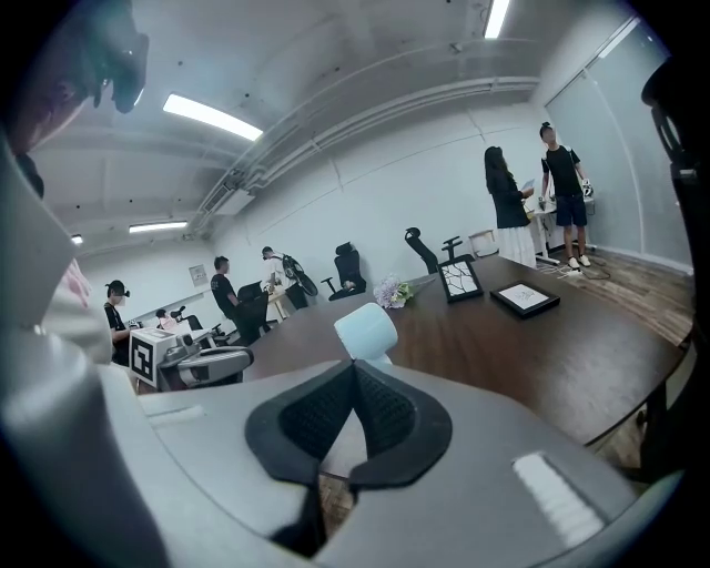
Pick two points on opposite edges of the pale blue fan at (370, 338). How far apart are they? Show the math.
Actual size ≈ 5.7 cm
Endpoints: (348, 351), (394, 325)
Apparent size = sqrt((394 - 348)^2 + (351 - 325)^2) = 53 px
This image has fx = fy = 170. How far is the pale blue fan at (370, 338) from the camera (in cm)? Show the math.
Depth = focal length * actual size / apparent size = 170 * 5.7 / 53 = 18.3 cm
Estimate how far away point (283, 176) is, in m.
3.00
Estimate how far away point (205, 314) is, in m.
3.73
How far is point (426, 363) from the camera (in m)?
0.29
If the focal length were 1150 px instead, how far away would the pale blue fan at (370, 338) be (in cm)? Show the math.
Depth = focal length * actual size / apparent size = 1150 * 5.7 / 53 = 123.7 cm
